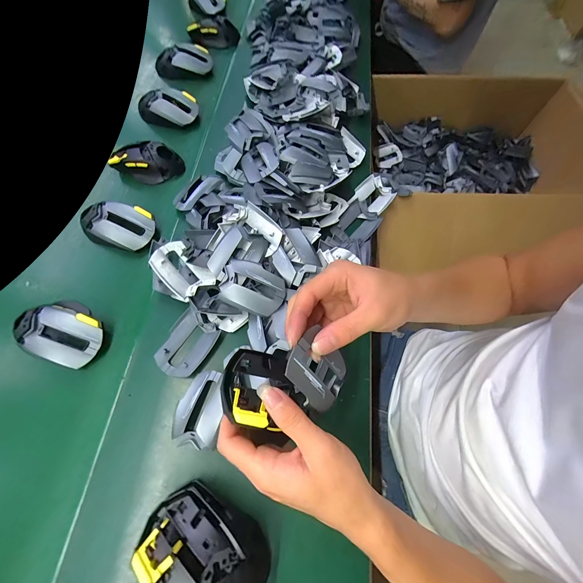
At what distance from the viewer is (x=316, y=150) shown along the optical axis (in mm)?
439

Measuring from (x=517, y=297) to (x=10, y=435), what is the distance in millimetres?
1195

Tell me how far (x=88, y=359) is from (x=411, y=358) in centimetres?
45.2

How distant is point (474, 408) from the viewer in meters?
0.313

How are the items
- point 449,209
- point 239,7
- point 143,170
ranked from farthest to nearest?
point 239,7 → point 449,209 → point 143,170

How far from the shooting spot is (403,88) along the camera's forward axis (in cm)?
68.2

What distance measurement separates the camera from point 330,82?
49.8 cm

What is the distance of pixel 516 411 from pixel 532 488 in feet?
0.216

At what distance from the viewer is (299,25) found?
1.804 feet

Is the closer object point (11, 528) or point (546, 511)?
point (546, 511)

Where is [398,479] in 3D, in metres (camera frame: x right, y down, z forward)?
(0.149, 0.262, 0.378)

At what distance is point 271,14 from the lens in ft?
1.927

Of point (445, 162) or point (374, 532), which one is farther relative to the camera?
point (445, 162)

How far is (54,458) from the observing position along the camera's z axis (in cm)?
79.7

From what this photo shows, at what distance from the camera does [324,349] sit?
0.725 ft

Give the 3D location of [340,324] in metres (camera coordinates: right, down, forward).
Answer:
(0.041, 0.027, 0.225)

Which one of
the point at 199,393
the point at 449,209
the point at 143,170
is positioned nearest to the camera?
the point at 199,393

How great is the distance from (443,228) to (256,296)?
44.7 centimetres

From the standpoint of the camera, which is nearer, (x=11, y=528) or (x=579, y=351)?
(x=579, y=351)

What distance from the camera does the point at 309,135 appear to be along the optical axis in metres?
0.440

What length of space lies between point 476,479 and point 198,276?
15.55 inches

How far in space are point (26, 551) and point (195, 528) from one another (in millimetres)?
839

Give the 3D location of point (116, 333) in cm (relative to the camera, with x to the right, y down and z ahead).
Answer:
(-23.2, 5.6, 36.0)
